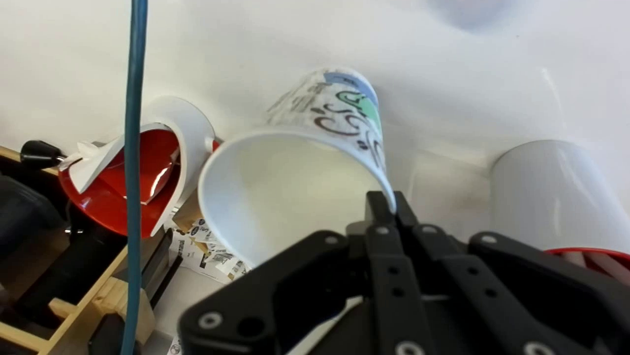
Question: Let me know the depth of the cup near 340,115.
Answer: 16.9 cm.

Question: Check: the spot at 85,107 nearer than 20 cm to camera?
Answer: Nope.

Question: How far is the cup near 340,115 away from the spot at 86,124?
Answer: 36.9 cm.

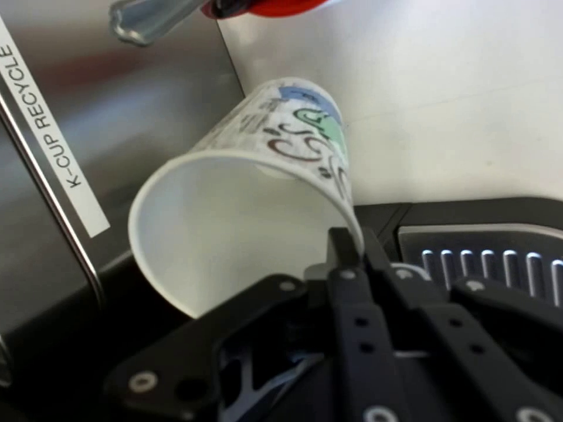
Question: Let me know the depth of the cup near 244,202.
Answer: 20.8 cm.

Question: Check: the spot at 4,133 nearer than 40 cm to camera?
Answer: Yep.

Question: How far is the cup near 244,202 away from the spot at 77,49?
Answer: 11.3 cm.

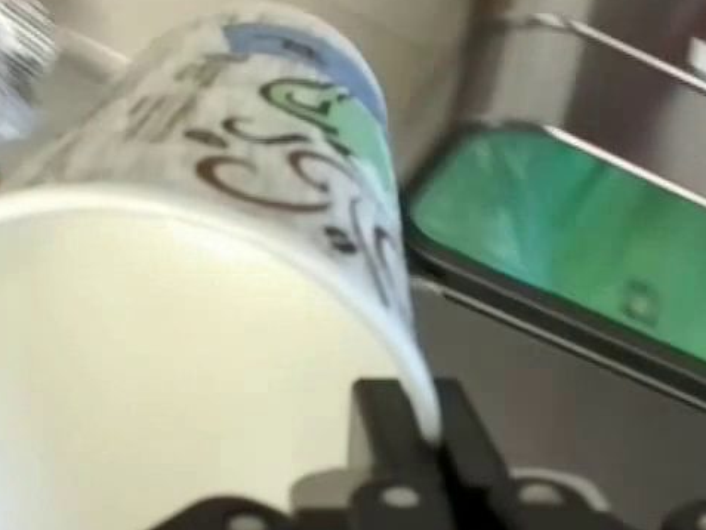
Question: Let me know the depth of the spot at 102,407.
Answer: 20.4 cm.

Question: Check: the printed cup near 139,348 nearer than 9 cm to camera?
Answer: Nope.

Question: How far is the printed cup near 139,348 away from the spot at 515,65?
Answer: 22.6 cm.

